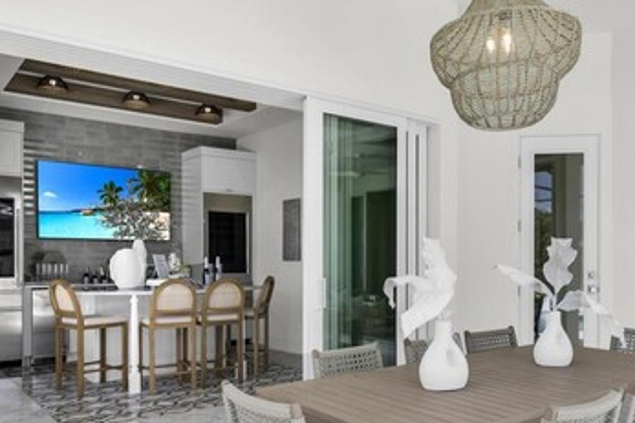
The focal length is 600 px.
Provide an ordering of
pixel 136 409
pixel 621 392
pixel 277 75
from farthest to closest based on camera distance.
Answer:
pixel 136 409 → pixel 277 75 → pixel 621 392

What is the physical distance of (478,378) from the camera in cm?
257

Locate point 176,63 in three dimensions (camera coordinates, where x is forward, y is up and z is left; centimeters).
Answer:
(348, 82, 78)

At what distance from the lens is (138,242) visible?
550 cm

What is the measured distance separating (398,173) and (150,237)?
13.5 feet

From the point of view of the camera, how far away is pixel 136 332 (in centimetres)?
521

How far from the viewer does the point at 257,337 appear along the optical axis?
595cm

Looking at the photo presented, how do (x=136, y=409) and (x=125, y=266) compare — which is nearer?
(x=136, y=409)

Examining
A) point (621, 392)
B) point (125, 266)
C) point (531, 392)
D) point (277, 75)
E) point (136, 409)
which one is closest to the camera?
point (621, 392)

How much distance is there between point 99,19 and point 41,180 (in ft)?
14.4

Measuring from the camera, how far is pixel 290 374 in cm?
596

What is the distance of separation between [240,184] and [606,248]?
4.64 meters

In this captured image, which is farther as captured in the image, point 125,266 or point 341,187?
point 125,266

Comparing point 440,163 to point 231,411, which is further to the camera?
point 440,163

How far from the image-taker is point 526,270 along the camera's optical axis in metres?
5.29

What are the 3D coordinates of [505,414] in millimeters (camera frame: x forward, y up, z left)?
(1960, -689, -639)

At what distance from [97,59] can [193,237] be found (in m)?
4.70

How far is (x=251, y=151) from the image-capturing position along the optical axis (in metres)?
8.37

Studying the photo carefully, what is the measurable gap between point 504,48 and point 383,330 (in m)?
2.71

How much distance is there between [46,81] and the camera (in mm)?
6172

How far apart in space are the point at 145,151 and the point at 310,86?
4.36m

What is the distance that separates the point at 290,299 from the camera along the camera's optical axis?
756 cm

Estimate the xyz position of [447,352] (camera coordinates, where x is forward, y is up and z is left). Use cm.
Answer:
(232, -56, -52)
